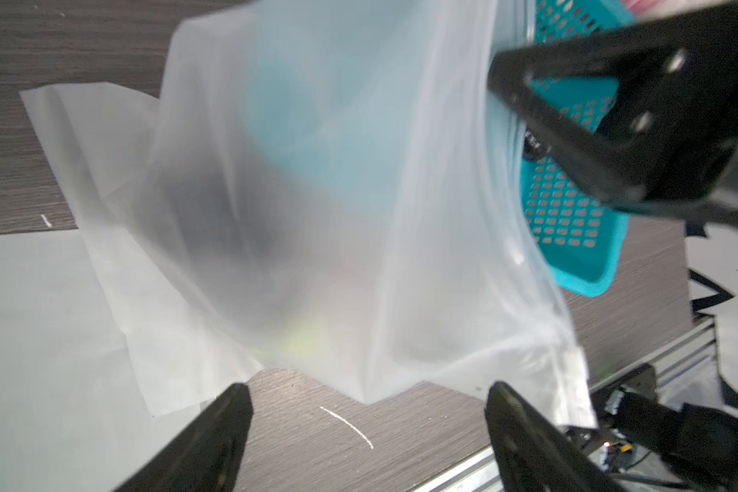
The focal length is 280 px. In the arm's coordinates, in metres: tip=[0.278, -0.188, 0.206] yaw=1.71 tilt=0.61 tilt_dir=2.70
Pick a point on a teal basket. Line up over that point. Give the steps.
Teal basket: at (577, 230)
Going straight down, the gripper lands at: (295, 302)
Offset right in the picture ≈ 0.287 m
Offset up in the picture ≈ 0.064 m
Picture right, in the arm's axes = (cos(yaw), sin(yaw)) = (cos(1.71), sin(1.71)) = (-0.139, 0.990)
Picture up, in the arm's axes = (-sin(yaw), cos(yaw)) = (-0.990, -0.139)
Move = offset right × picture right + offset up × picture up = 0.287 × (-0.139, 0.990) + 0.064 × (-0.990, -0.139) = (-0.103, 0.275) m
New position = tip + move = (0.278, -0.188) + (-0.103, 0.275) = (0.175, 0.087) m
Distance to move = √((-0.103)² + 0.275²) = 0.294 m
Lined up already (within 0.02 m)? 0.294 ≥ 0.02, so no
